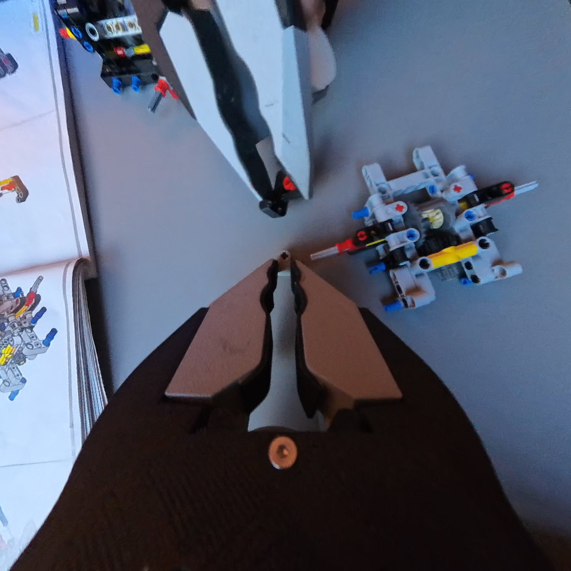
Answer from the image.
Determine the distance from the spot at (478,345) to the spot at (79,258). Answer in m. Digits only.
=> 0.252
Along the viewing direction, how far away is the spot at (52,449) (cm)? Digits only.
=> 13.9
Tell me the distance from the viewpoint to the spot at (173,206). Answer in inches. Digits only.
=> 6.7
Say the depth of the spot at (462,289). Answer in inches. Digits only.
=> 5.6
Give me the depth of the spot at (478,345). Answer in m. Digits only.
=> 0.137
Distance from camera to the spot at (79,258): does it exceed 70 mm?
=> yes
